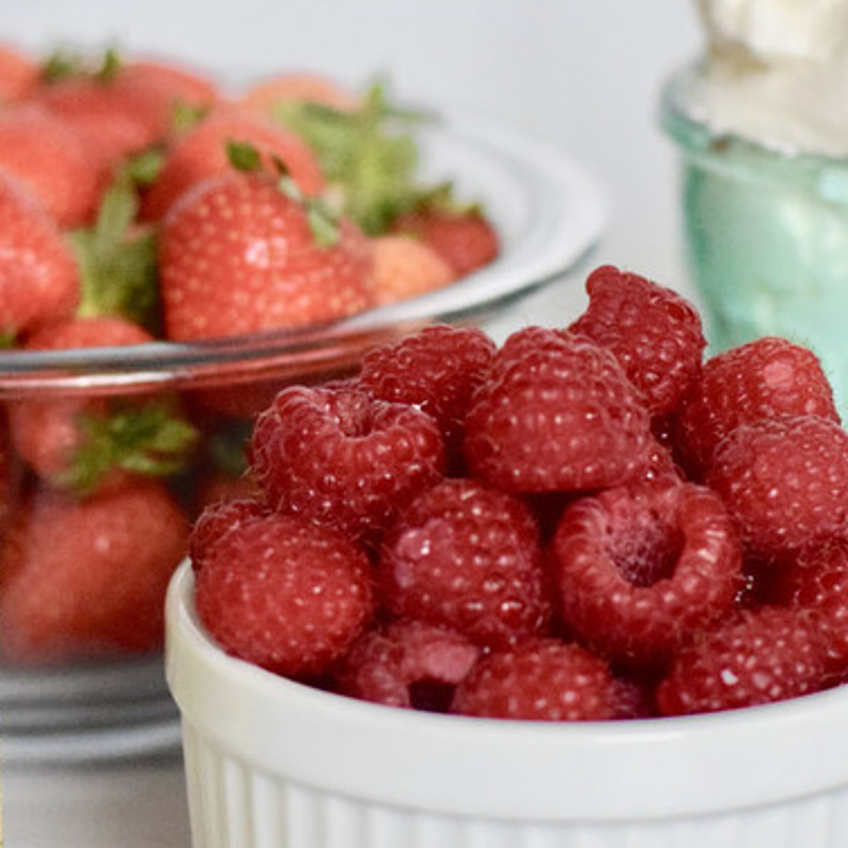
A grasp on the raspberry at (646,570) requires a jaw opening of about 0.021 meters.
